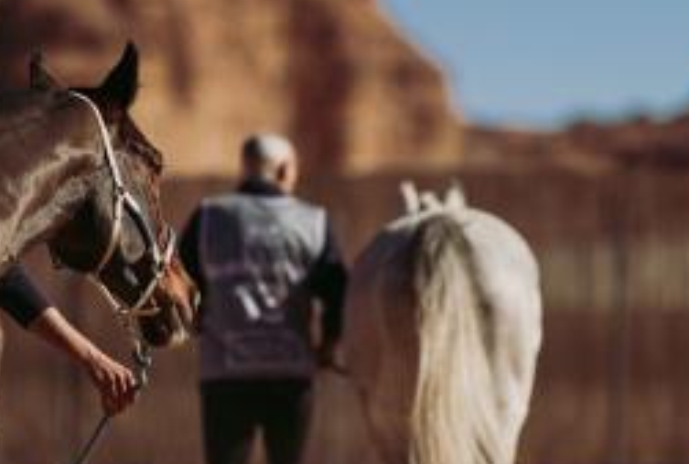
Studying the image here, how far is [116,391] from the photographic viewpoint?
1278 centimetres

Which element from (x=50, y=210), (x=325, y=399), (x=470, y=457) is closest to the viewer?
(x=50, y=210)

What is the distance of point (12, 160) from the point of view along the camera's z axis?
464 inches

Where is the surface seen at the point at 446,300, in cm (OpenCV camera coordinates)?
(37, 25, 1692)

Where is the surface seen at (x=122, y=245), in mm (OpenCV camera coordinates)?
(-580, 36, 12240)

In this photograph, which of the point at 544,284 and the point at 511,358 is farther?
the point at 544,284

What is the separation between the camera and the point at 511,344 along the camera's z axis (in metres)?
17.2

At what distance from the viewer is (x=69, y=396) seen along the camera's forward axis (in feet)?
131

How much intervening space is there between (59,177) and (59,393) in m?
28.0

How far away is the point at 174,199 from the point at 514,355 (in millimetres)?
21161

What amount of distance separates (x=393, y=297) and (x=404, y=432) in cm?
51

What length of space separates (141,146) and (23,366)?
2769cm

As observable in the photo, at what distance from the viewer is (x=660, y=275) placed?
40.1 m

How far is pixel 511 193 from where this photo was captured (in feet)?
129

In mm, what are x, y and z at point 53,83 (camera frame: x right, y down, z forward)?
(-776, -395, 12513)

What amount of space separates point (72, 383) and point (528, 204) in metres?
4.18

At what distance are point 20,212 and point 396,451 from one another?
5.70 metres

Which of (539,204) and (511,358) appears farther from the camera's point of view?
(539,204)

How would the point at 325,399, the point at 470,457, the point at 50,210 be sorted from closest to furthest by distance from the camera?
the point at 50,210, the point at 470,457, the point at 325,399

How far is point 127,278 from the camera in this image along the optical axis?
40.3ft

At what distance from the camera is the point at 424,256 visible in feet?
56.1

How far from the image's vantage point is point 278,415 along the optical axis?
58.8 feet
